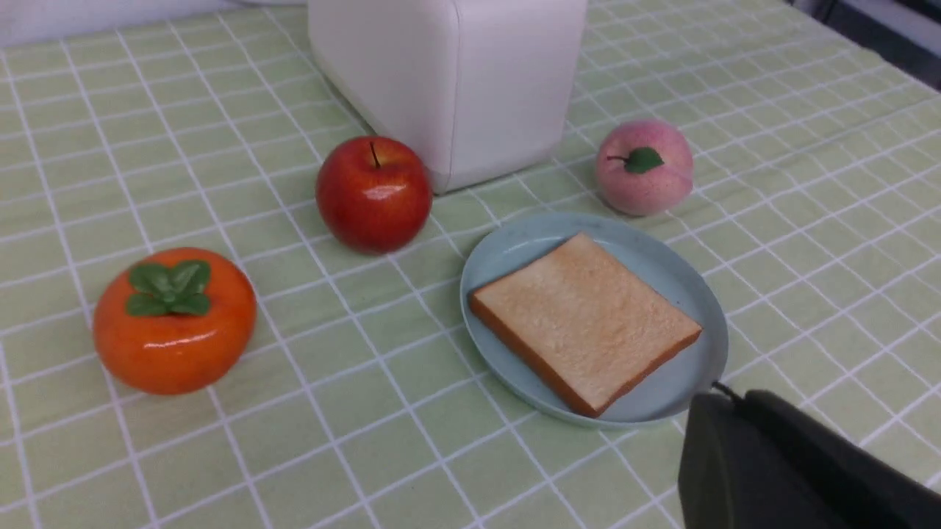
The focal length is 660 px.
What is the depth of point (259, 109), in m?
0.582
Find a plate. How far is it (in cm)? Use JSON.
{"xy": [520, 241], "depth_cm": 50.1}
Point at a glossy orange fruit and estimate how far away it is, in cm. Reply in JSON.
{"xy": [174, 311], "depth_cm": 34.9}
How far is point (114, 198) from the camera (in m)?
0.481
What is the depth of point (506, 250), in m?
0.494
